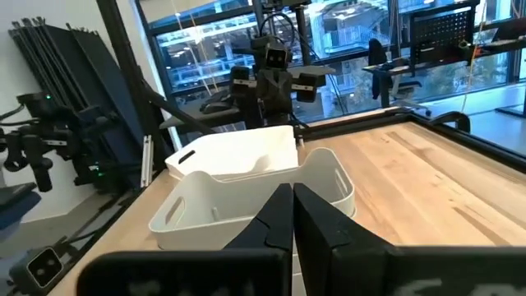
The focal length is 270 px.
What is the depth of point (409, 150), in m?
0.572
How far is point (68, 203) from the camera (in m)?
2.825
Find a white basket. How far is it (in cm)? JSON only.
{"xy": [234, 154], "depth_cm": 50.8}
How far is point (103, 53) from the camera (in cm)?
305.5
